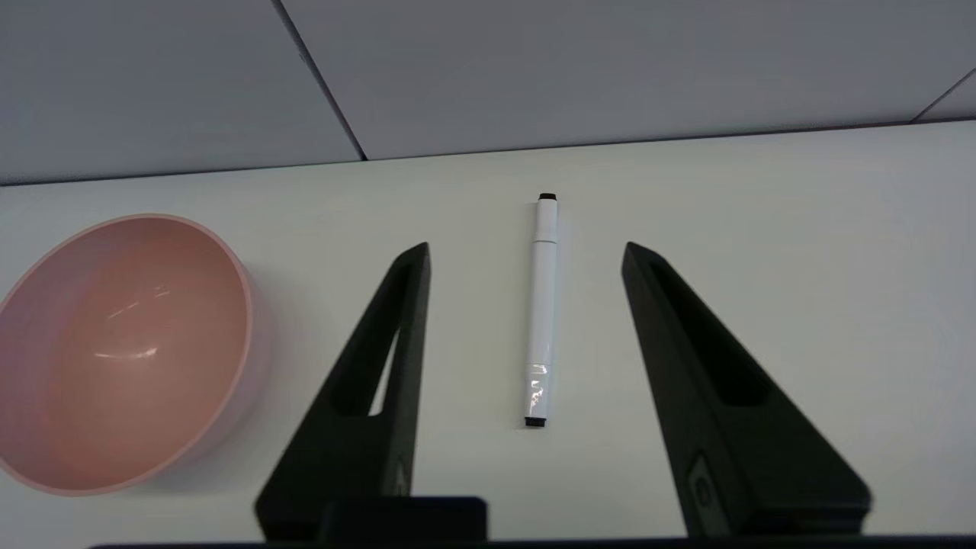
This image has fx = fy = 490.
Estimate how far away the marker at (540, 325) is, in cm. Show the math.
Physical span ≈ 16.5 cm
Endpoints: (537, 426), (546, 193)
Apparent span = sqrt((546 - 537)^2 + (426 - 193)^2) = 233 px
Distance from the camera = focal length * physical span / apparent span = 490 * 16.5 / 233 = 34.7 cm
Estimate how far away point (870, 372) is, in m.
0.30
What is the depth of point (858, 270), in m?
0.33
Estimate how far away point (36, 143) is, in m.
0.35
